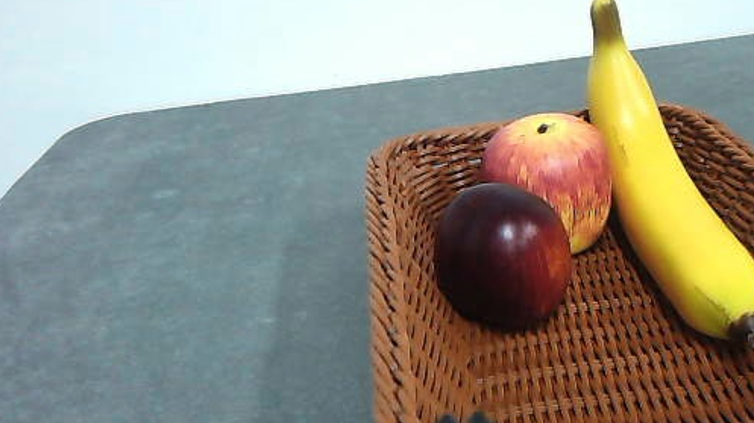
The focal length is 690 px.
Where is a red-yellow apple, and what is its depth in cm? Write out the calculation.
Position in the image: (551, 170)
Edge pixels: (506, 124), (609, 211)
Size in the image = sqrt((609 - 506)^2 + (211 - 124)^2) = 135 px
Real size: about 7.0 cm
Depth = focal length * real size / size in the image = 690 * 7.0 / 135 = 35.8 cm
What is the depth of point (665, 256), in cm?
31.5
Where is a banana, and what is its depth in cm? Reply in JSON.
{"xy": [665, 194], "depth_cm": 33.7}
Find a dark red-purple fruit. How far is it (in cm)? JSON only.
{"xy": [502, 252], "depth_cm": 29.6}
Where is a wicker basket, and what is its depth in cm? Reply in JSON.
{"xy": [422, 360], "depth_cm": 24.7}
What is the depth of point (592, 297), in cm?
34.3
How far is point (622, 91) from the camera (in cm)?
36.5
